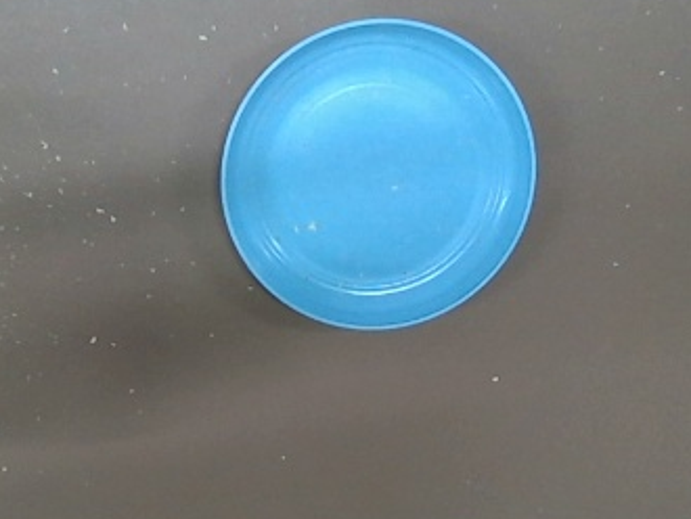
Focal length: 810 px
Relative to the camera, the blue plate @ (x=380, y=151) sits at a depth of 0.521 m.
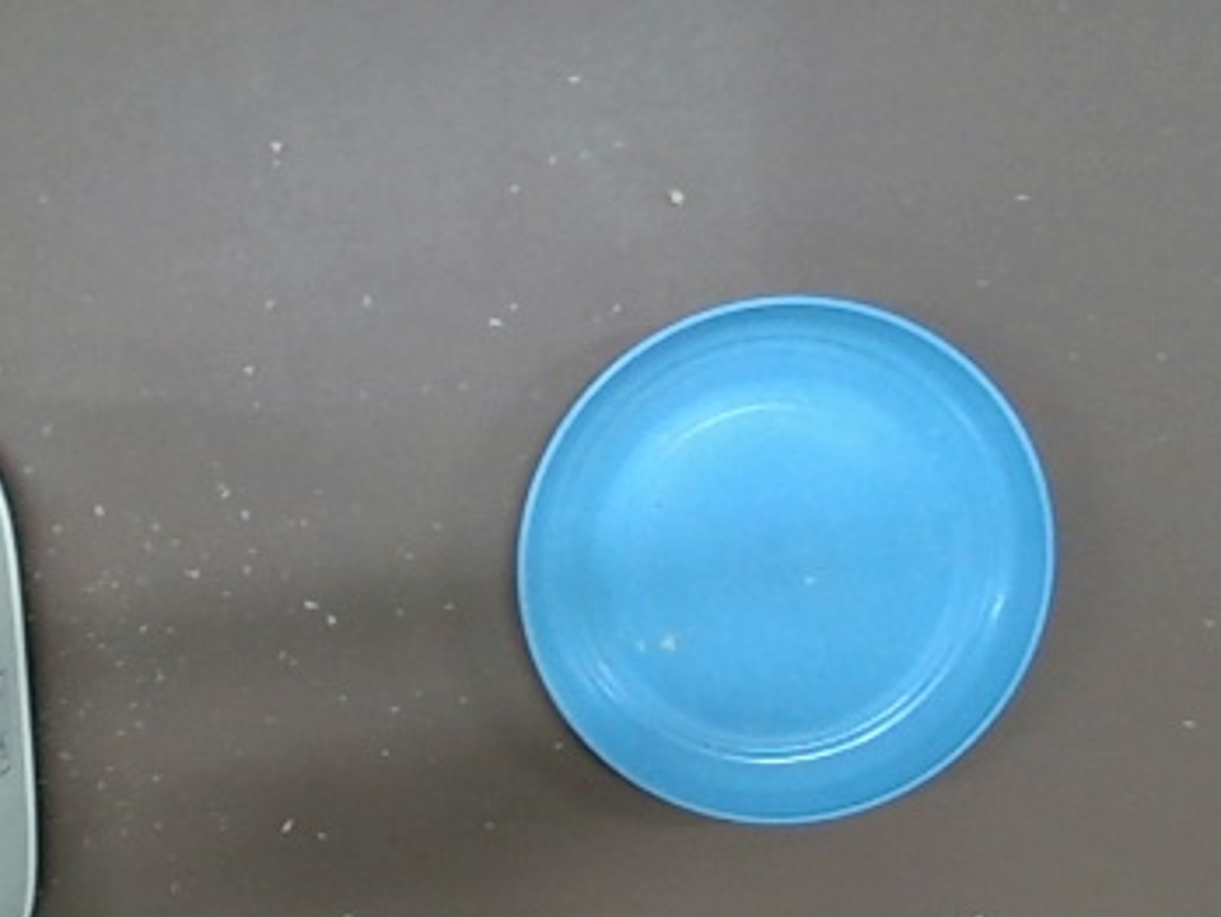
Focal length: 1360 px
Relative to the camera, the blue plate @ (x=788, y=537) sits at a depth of 0.517 m.
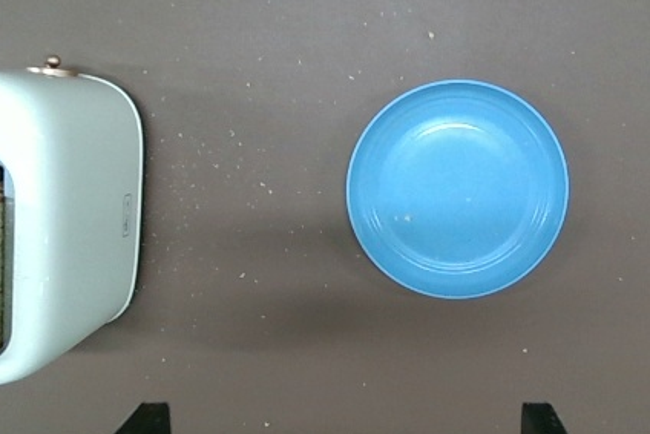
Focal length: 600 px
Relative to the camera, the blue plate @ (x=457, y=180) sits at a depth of 0.548 m.
